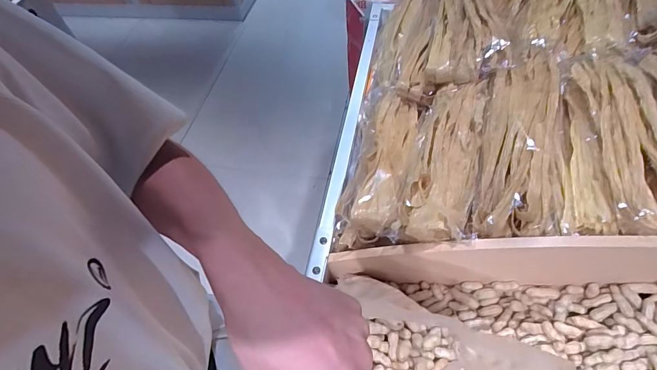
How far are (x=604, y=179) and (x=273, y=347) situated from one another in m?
0.504

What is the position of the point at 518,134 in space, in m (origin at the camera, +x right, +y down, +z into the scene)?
(0.281, -0.074, 0.553)

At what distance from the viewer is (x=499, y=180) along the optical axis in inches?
20.86

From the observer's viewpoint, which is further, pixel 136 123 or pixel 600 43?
pixel 600 43

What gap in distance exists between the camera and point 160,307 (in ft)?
0.915

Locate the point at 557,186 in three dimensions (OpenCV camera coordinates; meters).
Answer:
(0.328, 0.002, 0.536)

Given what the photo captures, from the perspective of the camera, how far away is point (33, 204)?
17.7 centimetres

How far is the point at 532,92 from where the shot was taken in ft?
1.943

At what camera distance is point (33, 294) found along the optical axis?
0.167 meters

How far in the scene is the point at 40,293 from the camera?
170mm

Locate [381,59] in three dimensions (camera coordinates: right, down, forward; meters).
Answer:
(0.127, -0.301, 0.898)

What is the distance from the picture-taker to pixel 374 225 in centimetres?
55.6

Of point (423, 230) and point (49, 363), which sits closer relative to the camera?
point (49, 363)

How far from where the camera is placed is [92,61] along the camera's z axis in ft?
0.848

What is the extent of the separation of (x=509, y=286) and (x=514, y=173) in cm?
16.4

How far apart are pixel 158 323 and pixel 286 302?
0.365 ft

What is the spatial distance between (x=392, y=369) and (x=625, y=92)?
0.533 m

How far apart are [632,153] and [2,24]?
0.660m

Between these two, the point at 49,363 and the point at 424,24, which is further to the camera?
the point at 424,24

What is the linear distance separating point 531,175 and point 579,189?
0.075m

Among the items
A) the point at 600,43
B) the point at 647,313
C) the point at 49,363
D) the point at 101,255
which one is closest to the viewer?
the point at 49,363

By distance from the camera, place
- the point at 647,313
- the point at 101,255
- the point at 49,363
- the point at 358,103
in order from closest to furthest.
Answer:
1. the point at 49,363
2. the point at 101,255
3. the point at 647,313
4. the point at 358,103

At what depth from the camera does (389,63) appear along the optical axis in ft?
2.828
